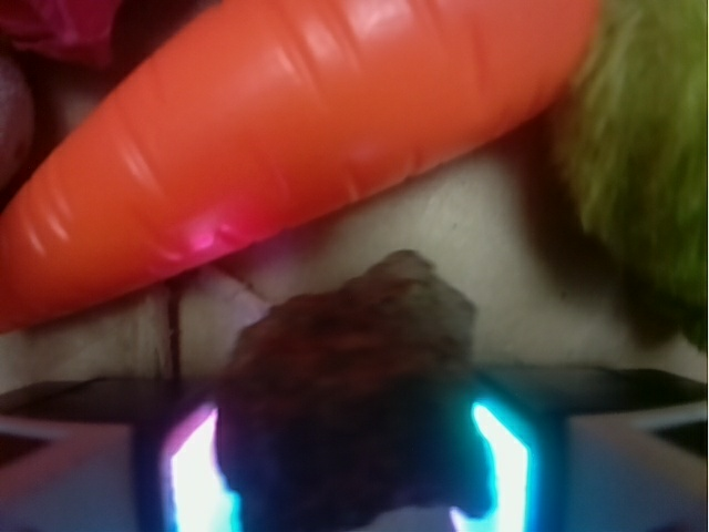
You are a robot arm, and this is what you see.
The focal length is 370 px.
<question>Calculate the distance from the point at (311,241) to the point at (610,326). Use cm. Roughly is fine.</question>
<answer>Around 6 cm</answer>
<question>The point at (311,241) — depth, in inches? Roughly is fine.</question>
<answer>Around 3 in</answer>
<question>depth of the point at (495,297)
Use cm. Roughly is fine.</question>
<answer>Around 7 cm</answer>
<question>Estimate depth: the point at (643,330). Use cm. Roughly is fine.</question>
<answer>Around 7 cm</answer>
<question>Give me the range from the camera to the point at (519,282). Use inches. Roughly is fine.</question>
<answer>Around 3 in</answer>
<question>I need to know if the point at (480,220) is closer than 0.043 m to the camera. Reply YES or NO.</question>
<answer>NO</answer>
